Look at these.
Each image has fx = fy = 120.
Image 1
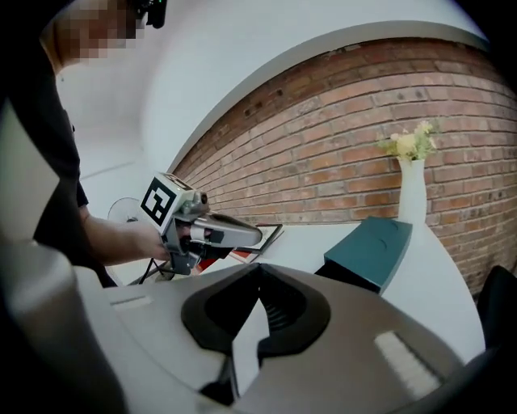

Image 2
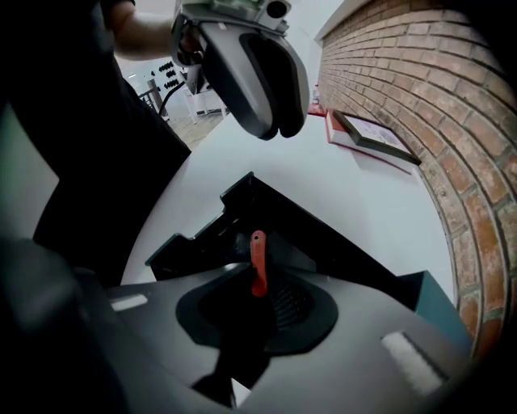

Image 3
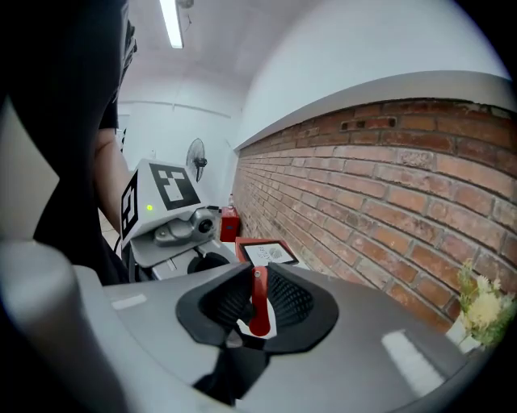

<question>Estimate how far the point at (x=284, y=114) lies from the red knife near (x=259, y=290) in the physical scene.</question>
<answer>77.5 cm</answer>
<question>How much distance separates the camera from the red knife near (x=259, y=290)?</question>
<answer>10.2 cm</answer>
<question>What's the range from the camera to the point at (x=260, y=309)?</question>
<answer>9.8 cm</answer>
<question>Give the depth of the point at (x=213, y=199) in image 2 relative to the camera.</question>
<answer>17.2 cm</answer>
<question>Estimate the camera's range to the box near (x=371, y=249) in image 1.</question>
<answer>21.5 cm</answer>
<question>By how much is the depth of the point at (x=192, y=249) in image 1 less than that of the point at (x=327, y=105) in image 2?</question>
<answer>86.5 cm</answer>
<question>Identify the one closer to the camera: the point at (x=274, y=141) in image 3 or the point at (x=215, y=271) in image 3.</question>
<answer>the point at (x=215, y=271) in image 3</answer>
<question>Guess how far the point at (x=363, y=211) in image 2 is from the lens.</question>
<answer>15.1 cm</answer>
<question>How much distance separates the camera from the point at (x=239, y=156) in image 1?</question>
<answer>67.1 cm</answer>
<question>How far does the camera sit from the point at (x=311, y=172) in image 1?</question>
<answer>48.4 cm</answer>
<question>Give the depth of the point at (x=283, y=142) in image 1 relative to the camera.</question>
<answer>50.3 cm</answer>
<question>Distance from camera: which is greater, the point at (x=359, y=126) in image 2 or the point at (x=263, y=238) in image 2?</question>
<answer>the point at (x=359, y=126) in image 2</answer>
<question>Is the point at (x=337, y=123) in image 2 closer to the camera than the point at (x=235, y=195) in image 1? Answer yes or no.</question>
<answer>yes</answer>
